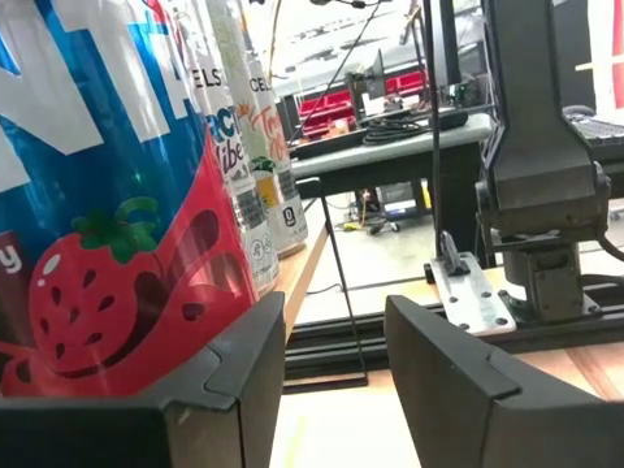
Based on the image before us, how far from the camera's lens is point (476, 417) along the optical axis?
0.207 feet

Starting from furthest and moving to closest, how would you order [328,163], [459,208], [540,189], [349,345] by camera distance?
[328,163], [459,208], [349,345], [540,189]

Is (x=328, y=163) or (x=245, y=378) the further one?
(x=328, y=163)

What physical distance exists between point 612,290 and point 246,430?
16.79 inches

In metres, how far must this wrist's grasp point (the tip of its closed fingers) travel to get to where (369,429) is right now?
0.23

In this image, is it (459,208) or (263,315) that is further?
(459,208)

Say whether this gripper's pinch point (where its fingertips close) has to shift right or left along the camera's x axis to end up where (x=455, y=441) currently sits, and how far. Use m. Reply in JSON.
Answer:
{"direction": "right", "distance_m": 0.017}

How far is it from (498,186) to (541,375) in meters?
0.27

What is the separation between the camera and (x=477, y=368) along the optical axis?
6.7 cm

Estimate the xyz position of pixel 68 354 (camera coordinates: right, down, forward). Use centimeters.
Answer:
(-7.5, 3.7, 12.6)

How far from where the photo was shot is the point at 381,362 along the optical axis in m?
0.37

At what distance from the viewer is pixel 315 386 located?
365mm

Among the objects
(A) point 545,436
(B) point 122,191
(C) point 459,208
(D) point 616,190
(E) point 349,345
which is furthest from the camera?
(C) point 459,208

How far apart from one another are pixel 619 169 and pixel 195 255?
657mm

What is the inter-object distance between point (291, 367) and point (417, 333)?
330mm

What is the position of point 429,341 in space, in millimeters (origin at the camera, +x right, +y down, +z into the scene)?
(22, 20, 78)

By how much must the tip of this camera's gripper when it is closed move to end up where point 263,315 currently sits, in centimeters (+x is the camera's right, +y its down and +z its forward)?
(-1.7, -0.3, -2.1)

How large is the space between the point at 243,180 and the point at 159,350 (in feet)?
0.28

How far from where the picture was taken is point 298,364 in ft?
1.28

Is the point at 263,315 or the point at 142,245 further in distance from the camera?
the point at 142,245

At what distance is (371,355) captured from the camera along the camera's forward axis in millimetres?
374

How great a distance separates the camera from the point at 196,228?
0.13 m

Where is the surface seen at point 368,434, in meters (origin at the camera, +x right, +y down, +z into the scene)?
(0.040, 0.142, 0.297)

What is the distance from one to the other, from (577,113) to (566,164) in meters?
0.73

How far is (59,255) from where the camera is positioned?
118 mm

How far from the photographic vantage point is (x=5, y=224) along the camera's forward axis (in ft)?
0.38

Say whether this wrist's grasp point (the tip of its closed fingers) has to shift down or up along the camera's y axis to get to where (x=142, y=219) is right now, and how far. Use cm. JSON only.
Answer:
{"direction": "up", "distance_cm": 2.4}
